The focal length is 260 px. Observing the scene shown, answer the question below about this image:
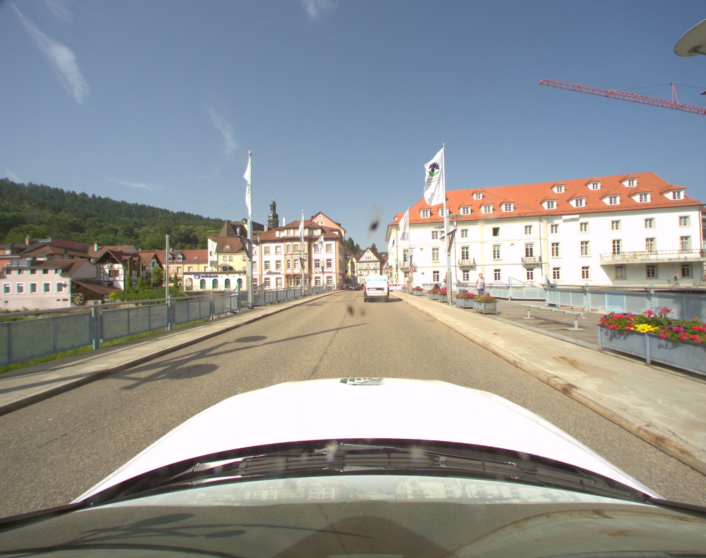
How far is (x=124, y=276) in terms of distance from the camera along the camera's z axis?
5901 centimetres

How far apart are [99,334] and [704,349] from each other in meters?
10.9

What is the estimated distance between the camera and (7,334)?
456 centimetres

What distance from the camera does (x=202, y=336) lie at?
719 cm

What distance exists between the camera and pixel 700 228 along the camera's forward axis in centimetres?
3484

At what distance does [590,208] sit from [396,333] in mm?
45734

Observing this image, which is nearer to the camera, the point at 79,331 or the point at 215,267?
the point at 79,331

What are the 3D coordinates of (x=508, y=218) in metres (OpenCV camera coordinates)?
(22.57, -8.62, 39.48)

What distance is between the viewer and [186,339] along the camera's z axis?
22.3 feet

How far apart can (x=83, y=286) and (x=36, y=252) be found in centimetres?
1655

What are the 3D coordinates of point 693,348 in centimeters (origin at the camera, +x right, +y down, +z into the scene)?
(455, 95, 359)

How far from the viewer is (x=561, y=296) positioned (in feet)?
38.1

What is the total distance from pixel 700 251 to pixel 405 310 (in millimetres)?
48207

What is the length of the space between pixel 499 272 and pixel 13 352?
44777 mm

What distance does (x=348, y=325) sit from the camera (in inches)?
348

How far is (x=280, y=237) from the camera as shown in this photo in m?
52.7

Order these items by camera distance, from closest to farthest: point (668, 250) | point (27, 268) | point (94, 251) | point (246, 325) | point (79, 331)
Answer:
1. point (79, 331)
2. point (246, 325)
3. point (668, 250)
4. point (27, 268)
5. point (94, 251)

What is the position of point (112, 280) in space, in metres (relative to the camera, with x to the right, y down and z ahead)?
(-54.42, 0.65, 58.56)

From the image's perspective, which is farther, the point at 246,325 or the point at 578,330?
the point at 246,325

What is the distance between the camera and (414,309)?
13524mm

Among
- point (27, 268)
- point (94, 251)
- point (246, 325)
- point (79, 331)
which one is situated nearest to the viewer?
point (79, 331)

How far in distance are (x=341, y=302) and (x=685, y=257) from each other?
4455cm

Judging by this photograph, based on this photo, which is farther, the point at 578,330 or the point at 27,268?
the point at 27,268
